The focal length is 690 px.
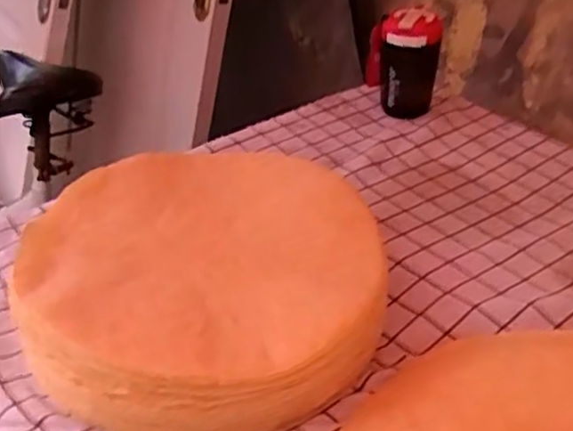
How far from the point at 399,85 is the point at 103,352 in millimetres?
628

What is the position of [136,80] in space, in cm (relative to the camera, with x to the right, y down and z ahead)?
(-32.0, -28.8, 145.8)

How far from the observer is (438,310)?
0.711 m

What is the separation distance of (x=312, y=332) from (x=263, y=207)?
0.664 ft

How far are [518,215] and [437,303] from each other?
0.202 meters

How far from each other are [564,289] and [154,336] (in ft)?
1.420

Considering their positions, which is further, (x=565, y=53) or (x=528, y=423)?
(x=565, y=53)

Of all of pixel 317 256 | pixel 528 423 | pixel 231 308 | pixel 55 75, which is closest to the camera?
pixel 528 423

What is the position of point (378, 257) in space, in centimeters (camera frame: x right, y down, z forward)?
(8.9, 4.1, 66.8)

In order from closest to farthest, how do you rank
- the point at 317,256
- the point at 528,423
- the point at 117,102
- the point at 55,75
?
the point at 528,423 → the point at 317,256 → the point at 55,75 → the point at 117,102

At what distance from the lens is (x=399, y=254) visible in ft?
2.549

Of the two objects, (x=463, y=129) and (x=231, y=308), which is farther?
(x=463, y=129)

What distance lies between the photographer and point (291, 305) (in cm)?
61.8

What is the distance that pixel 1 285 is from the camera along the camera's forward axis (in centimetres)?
75.3

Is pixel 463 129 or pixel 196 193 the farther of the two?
pixel 463 129

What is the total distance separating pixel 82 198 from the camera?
0.760 metres

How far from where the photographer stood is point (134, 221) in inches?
28.87

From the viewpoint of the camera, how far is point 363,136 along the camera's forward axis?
3.296ft

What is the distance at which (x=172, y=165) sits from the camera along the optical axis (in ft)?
2.622

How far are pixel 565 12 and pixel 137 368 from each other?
833mm

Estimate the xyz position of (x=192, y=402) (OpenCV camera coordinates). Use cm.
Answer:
(-7.6, 15.1, 55.3)

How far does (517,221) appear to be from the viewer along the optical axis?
2.742 ft

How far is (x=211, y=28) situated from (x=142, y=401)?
90.1 cm
